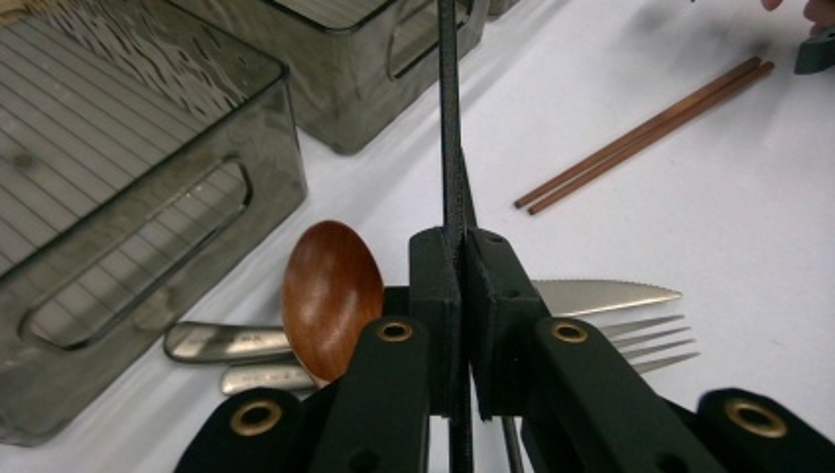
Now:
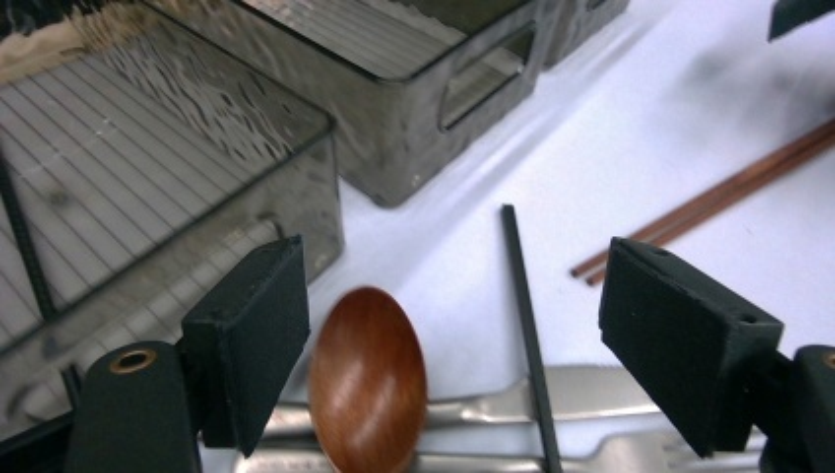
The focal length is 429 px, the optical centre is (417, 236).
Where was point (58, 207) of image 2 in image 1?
[24, 169]
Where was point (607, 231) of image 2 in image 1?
[548, 167]
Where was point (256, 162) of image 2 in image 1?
[216, 115]
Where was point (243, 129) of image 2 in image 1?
[201, 84]
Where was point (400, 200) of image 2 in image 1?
[357, 147]
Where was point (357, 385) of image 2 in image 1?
[324, 306]
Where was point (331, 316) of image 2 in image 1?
[298, 247]
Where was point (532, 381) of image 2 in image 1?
hidden
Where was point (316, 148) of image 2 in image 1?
[272, 97]
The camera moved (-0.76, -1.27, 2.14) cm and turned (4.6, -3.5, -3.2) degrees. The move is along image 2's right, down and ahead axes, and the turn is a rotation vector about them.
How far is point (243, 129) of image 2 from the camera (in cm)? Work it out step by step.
Match in image 1: (201, 84)
Lens distortion: small
Without the rotation = (201, 84) rotated by (-4.6, 3.5, 3.2) degrees = (245, 115)
Shift in y = 115 − 129 = -14 px
Pixels from centre = 115 − 236 = -121 px
Depth = (focal length × move down − pixels from centre × move ahead) / shift = (429 × (-1.27) − (-121) × 2.14) / (-14) = (-544.83 − (-258.94)) / (-14) = -285.89 / (-14) = 20.4 cm
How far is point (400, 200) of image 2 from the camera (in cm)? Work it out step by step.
Match in image 1: (357, 147)
Lens distortion: small
Without the rotation = (357, 147) rotated by (-4.6, 3.5, 3.2) degrees = (388, 180)
Shift in y = 180 − 200 = -20 px
Pixels from centre = 180 − 236 = -56 px
Depth = (focal length × move down − pixels from centre × move ahead) / shift = (429 × (-1.27) − (-56) × 2.14) / (-20) = (-544.83 − (-119.84)) / (-20) = -424.99 / (-20) = 21.2 cm
